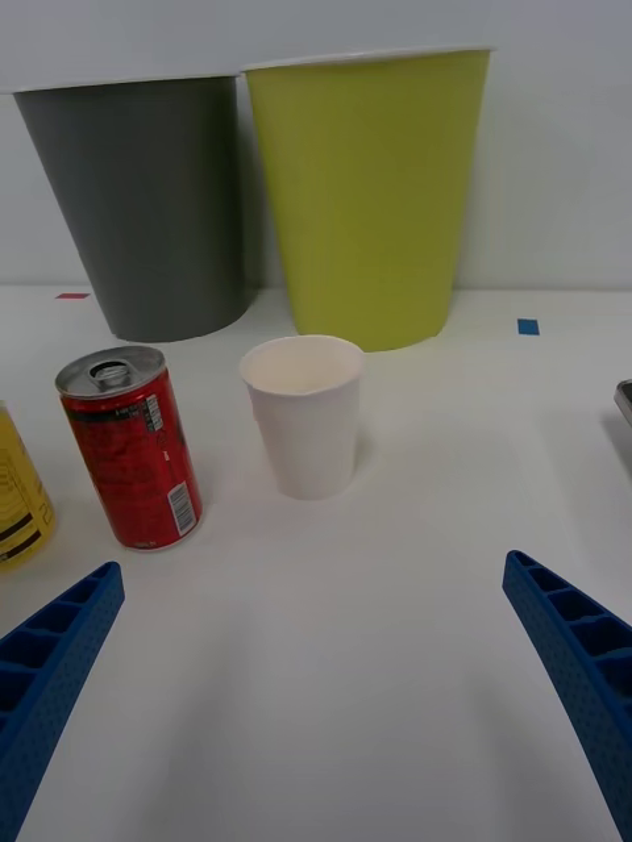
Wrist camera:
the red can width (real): 0.050 m
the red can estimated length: 0.111 m
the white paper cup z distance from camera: 0.271 m
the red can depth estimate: 0.247 m
